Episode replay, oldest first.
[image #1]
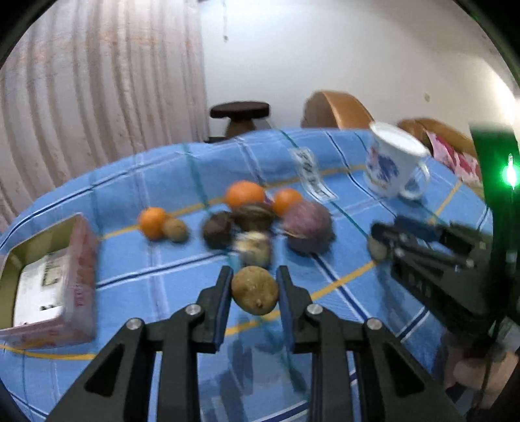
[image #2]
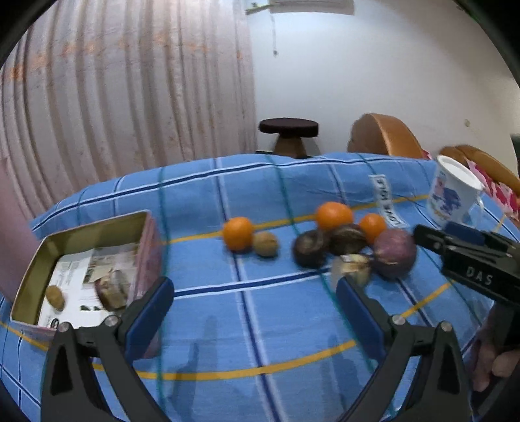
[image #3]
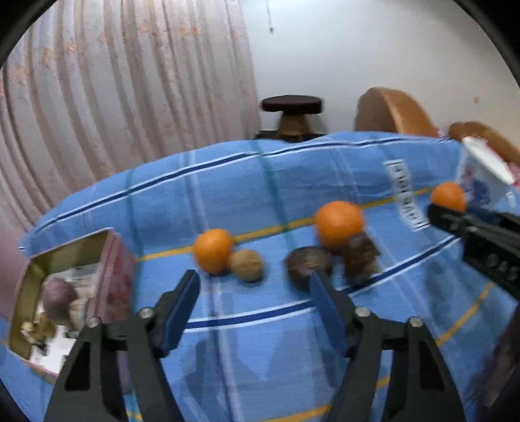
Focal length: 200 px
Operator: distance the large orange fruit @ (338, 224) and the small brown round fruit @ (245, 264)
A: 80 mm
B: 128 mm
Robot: A
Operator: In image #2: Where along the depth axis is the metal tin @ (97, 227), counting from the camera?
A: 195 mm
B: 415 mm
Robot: A
